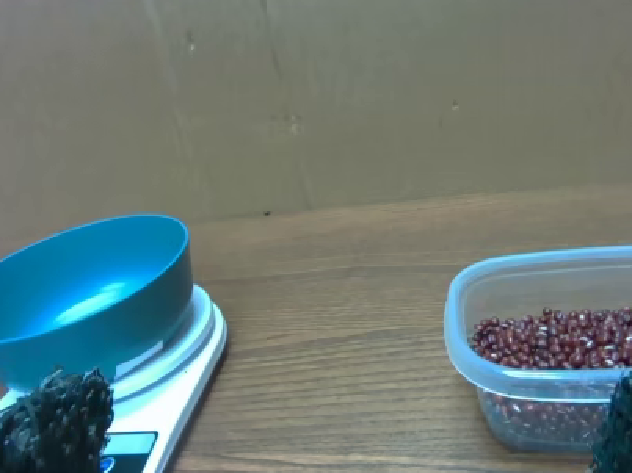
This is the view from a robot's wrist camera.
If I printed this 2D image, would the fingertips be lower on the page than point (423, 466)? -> No.
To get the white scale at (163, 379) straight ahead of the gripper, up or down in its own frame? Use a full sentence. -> To aim directly at the white scale at (163, 379), the end effector must shift, in its own frame, down.
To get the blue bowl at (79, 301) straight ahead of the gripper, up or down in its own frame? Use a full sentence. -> In the end effector's frame, pointing straight at the blue bowl at (79, 301) requires the gripper to move down.
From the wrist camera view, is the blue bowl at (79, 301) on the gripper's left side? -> Yes.
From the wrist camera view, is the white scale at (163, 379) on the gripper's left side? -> Yes.
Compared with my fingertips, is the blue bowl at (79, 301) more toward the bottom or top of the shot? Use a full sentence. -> The blue bowl at (79, 301) is nearer the top of the shot than the fingertips.
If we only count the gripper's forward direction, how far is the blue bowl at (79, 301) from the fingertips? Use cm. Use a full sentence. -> The gripper's remaining advance to be level with the blue bowl at (79, 301) is 28.6 centimetres.
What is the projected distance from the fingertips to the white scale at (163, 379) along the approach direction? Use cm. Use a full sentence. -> To be level with the white scale at (163, 379), the gripper must still advance 20.4 centimetres.
